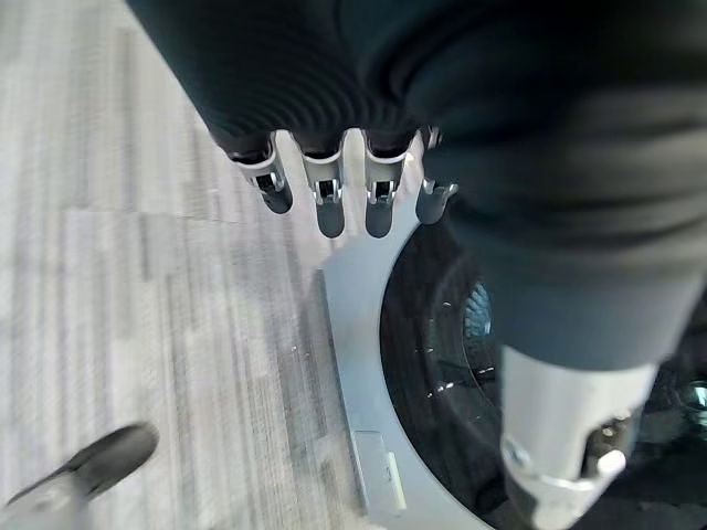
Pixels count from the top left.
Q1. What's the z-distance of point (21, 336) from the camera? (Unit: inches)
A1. That's 19 inches.

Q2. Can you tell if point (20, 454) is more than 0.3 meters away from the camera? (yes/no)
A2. yes

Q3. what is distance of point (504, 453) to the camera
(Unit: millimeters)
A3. The depth is 87 millimeters.

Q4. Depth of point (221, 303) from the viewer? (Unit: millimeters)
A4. About 617 millimeters from the camera.

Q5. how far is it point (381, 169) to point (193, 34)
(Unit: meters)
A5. approx 0.09 meters

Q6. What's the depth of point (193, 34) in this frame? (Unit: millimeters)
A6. I'd say 57 millimeters.

